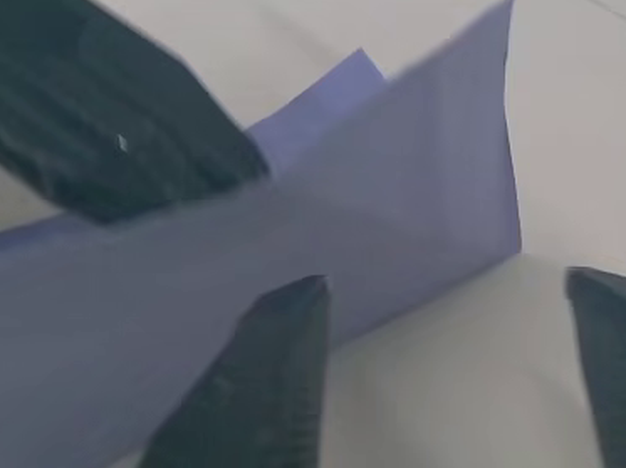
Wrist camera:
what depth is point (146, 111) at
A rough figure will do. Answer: 11 centimeters.
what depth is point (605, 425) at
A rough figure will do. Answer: 8 centimeters.
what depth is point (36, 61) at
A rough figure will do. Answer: 12 centimeters.
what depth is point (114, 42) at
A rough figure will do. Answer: 12 centimeters.
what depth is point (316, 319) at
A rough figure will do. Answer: 9 centimeters.
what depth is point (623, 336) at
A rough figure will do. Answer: 8 centimeters.
